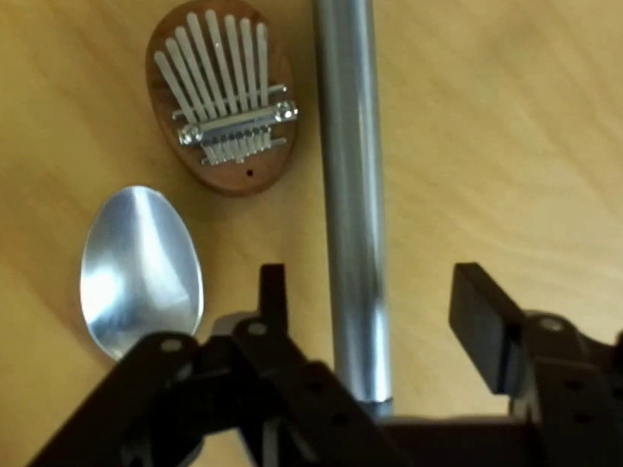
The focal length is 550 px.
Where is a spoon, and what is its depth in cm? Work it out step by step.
Pixel: (140, 269)
Endpoints: (79, 288), (195, 249)
Size in the image = sqrt((195 - 79)**2 + (288 - 249)**2) = 122 px
True size ~ 4.1 cm
Depth = focal length * true size / size in the image = 550 * 4.1 / 122 = 18.5 cm
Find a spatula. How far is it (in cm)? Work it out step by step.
Pixel: (353, 164)
Endpoints: (324, 187), (382, 183)
Size in the image = sqrt((382 - 324)**2 + (187 - 183)**2) = 58 px
True size ~ 1.9 cm
Depth = focal length * true size / size in the image = 550 * 1.9 / 58 = 18.0 cm
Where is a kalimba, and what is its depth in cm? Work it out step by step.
Pixel: (223, 97)
Endpoints: (155, 113), (292, 80)
Size in the image = sqrt((292 - 155)**2 + (113 - 80)**2) = 141 px
True size ~ 5.0 cm
Depth = focal length * true size / size in the image = 550 * 5.0 / 141 = 19.5 cm
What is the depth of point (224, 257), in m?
0.206
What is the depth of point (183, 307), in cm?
19.5
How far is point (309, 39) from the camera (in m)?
0.213
